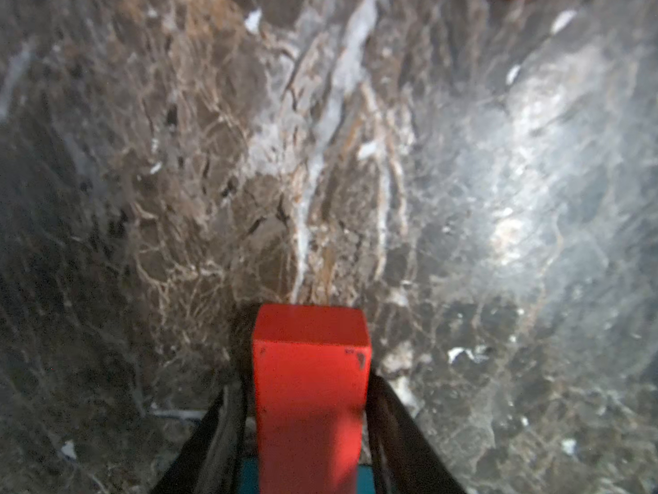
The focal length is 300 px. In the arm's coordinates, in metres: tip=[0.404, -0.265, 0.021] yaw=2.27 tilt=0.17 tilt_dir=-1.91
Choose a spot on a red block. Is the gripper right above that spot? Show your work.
Red block: pixel (311, 402)
Going straight down, the gripper lands at: (301, 391)
Offset right in the image ≈ 0.003 m
Offset up in the image ≈ 0.010 m (measured parallel to the ground, though from here the point appears below the landing spot)
Image right, in the arm's axes = (cos(yaw), sin(yaw)) = (cos(2.27), sin(2.27)) = (-0.644, 0.765)
Image up, in the arm's axes = (-sin(yaw), cos(yaw)) = (-0.765, -0.644)
Move = offset right × image right + offset up × image up = 0.003 × (-0.644, 0.765) + 0.010 × (-0.765, -0.644) = (-0.010, -0.004) m
Target = tip + move = (0.404, -0.265) + (-0.010, -0.004) = (0.394, -0.269) m
Distance to move = √((-0.010)² + (-0.004)²) = 0.011 m
Lined up (within 0.02 m)? 0.011 < 0.02, so yes
